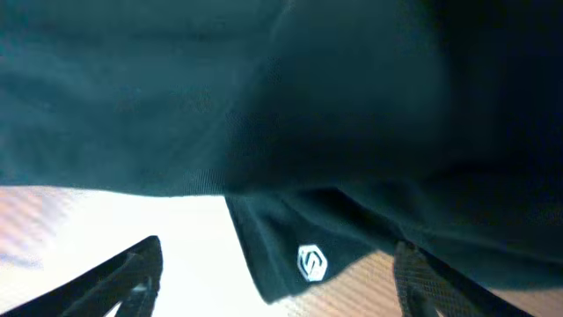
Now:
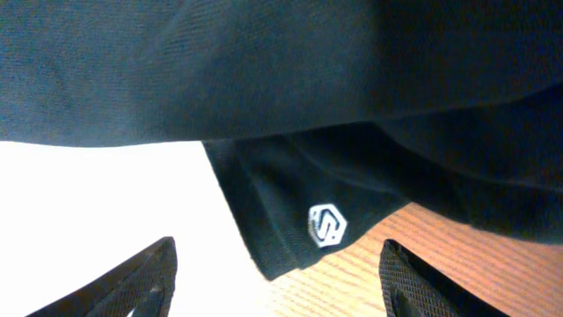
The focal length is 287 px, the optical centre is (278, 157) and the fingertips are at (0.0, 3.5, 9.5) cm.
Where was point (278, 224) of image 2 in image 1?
[274, 258]
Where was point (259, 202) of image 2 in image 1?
[260, 239]
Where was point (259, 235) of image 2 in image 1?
[260, 265]
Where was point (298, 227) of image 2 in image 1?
[290, 261]
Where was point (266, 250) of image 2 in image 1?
[265, 277]
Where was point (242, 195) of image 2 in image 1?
[250, 236]
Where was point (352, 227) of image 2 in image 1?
[332, 265]
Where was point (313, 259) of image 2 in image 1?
[301, 288]
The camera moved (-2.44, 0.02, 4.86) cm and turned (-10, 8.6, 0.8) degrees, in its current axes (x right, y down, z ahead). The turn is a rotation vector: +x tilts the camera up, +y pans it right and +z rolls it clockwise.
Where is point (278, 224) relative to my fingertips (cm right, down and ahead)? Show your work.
Match in image 1: (274, 258)
Lens distortion: small
Corrected for the turn = (274, 258) rotated by (10, -8.6, -0.8) degrees = (233, 206)
Disparity in x = 233 - 278 = -45 px
Pixels from centre = 233 - 278 = -45 px
Depth = (focal length * move right - pixels from centre * move ahead) / disparity = (287 * (-2.44) - (-45) * 4.86) / (-45) = (-700.28 - (-218.7)) / (-45) = -481.58 / (-45) = 10.7 cm
Right of the camera = (x - centre x) * depth / focal length = (278 - 278) * 10.7 / 287 = 0.0 cm
Down from the camera = (y - centre y) * depth / focal length = (224 - 157) * 10.7 / 287 = 2.5 cm
From the fingertips = (right, down, depth) - fingertips = (0.0, 2.5, 10.7) - (0.0, 3.5, 9.5) = (0.0, -1.0, 1.2) cm
Between the fingers? no
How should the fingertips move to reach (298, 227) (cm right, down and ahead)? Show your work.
Match in image 1: (290, 261)
Lens distortion: small
Corrected for the turn = (290, 261) rotated by (10, -8.6, -0.8) degrees = (248, 208)
Disparity in x = 248 - 298 = -50 px
Pixels from centre = 248 - 278 = -30 px
Depth = (focal length * move right - pixels from centre * move ahead) / disparity = (287 * (-2.44) - (-30) * 4.86) / (-50) = (-700.28 - (-145.8)) / (-50) = -554.48 / (-50) = 11.1 cm
Right of the camera = (x - centre x) * depth / focal length = (298 - 278) * 11.1 / 287 = 0.8 cm
Down from the camera = (y - centre y) * depth / focal length = (227 - 157) * 11.1 / 287 = 2.7 cm
From the fingertips = (right, down, depth) - fingertips = (0.8, 2.7, 11.1) - (0.0, 3.5, 9.5) = (0.8, -0.8, 1.6) cm
Between the fingers? no
